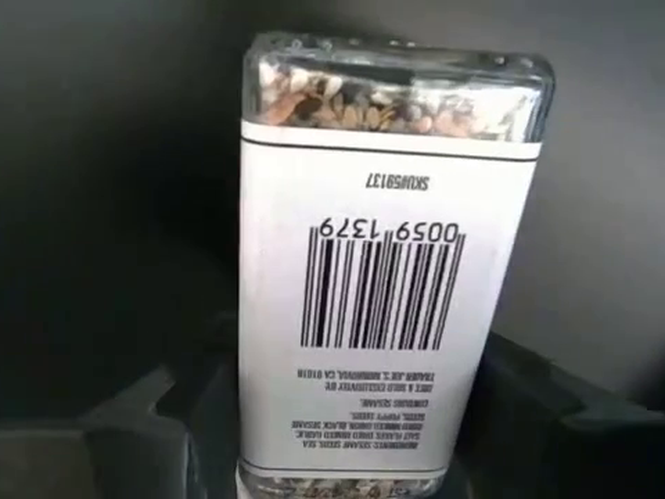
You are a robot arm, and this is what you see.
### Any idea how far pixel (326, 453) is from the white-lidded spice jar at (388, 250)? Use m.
0.042

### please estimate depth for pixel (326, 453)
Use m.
0.085

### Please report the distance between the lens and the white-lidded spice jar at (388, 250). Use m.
0.071

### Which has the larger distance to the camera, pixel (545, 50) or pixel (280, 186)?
pixel (545, 50)

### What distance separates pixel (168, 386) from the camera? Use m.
0.067

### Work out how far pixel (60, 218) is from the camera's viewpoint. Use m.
0.111

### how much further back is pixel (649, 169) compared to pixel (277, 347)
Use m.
0.061

